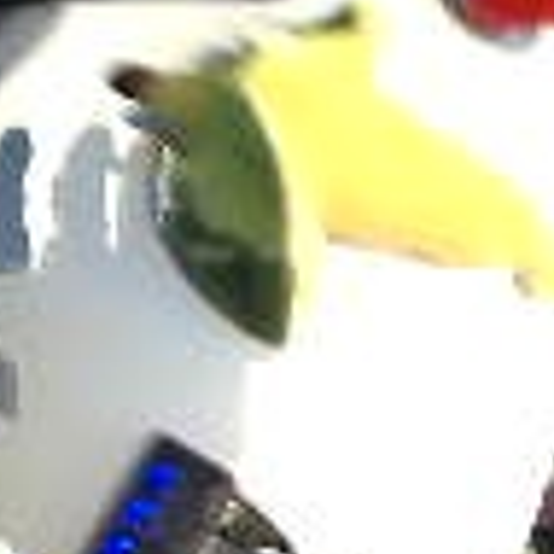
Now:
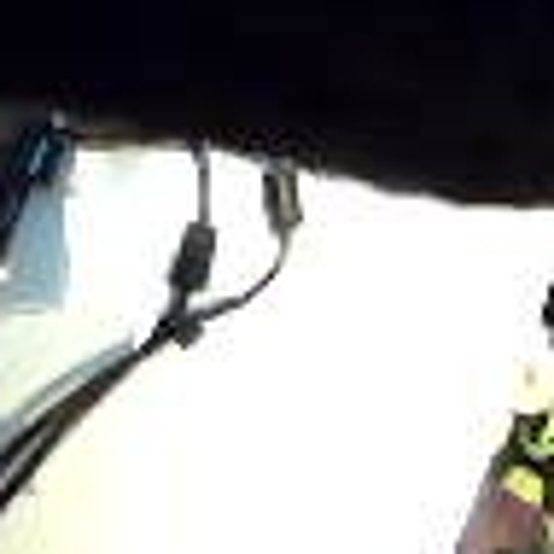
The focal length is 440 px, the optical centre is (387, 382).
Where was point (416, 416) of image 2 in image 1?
[489, 513]
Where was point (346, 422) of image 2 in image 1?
[446, 530]
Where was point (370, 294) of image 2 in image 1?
[455, 444]
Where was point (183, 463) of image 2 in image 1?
out of view
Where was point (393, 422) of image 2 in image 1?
[474, 521]
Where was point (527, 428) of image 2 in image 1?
hidden
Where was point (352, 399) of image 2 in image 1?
[449, 515]
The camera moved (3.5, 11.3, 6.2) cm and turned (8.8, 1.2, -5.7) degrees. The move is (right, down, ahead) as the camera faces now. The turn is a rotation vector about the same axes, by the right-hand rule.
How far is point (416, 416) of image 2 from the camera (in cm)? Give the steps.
Same point in image 1: (489, 513)
Lens distortion: small
Corrected for the turn = (489, 513) rotated by (-8.8, -1.2, 5.7) degrees = (468, 600)
Parallax in y = 600 - 416 = 184 px
Pixels from centre = 600 - 382 = 218 px
Depth = (focal length * move down - pixels from centre * move ahead) / parallax = (440 * 11.3 - 218 * 6.2) / 184 = (4972 - 1351.6) / 184 = 3620.4 / 184 = 19.7 cm
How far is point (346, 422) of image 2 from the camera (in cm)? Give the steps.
Same point in image 1: (446, 530)
Lens distortion: too large to triangulate
Depth by eye: about 17.5 cm
